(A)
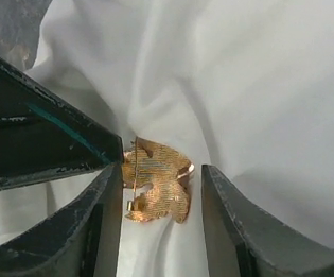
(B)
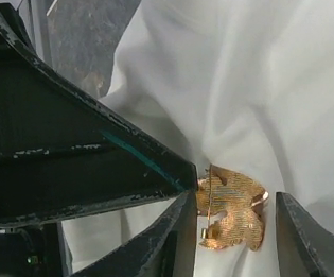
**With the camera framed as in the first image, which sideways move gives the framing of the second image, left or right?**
left

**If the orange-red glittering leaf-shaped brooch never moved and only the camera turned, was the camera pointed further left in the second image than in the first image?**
yes

